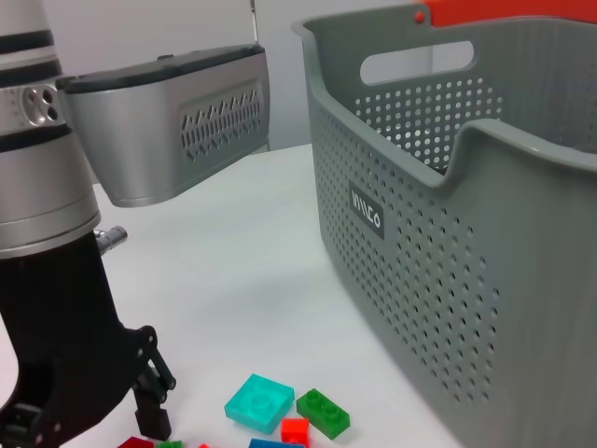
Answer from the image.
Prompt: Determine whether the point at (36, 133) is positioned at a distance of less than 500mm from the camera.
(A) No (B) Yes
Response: B

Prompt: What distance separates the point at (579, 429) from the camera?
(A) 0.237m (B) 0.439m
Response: A

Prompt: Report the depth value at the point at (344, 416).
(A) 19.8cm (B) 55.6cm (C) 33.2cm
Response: C

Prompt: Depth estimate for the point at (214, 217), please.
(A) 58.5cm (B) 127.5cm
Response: A

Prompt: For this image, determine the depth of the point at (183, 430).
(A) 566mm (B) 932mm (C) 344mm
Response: C

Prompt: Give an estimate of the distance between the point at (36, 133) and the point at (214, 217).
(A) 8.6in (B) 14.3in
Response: B

